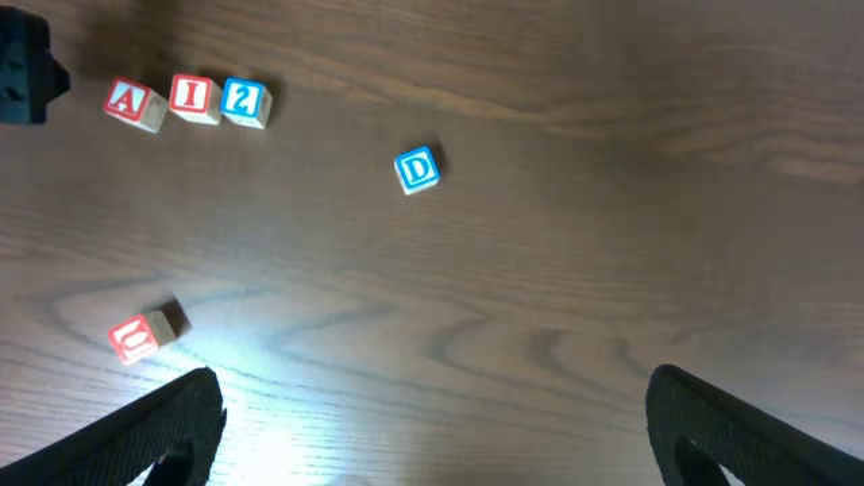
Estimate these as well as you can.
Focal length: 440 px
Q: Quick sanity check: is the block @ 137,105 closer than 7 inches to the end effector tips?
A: Nope.
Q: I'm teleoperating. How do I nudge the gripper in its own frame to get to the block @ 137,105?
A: Left by 9.2 inches / up by 1.0 inches / forward by 11.2 inches.
